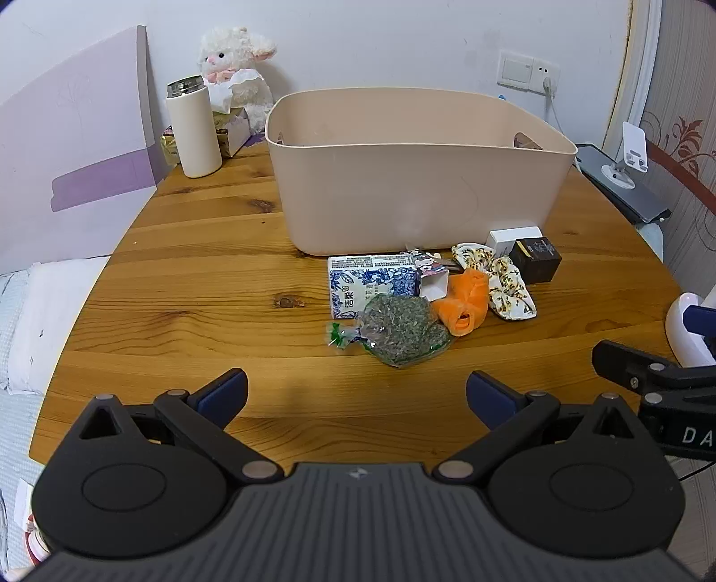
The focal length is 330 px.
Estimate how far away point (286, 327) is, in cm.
25.9
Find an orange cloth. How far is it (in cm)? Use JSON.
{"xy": [463, 310], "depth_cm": 24.3}
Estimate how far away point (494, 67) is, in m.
0.581
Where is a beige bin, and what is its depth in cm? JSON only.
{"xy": [376, 168], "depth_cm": 23.4}
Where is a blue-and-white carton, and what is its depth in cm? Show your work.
Pixel: (356, 277)
Endpoints: (329, 288), (417, 283)
Size in pixels = sqrt((417 - 329)^2 + (288 - 283)^2) = 88 px
Physical size ≈ 6.6 cm
Distance = focal length * physical size / size in pixels = 330 * 6.6 / 88 = 24.8 cm
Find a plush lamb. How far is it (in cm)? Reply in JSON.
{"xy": [229, 55], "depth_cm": 45.4}
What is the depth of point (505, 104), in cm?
35.4
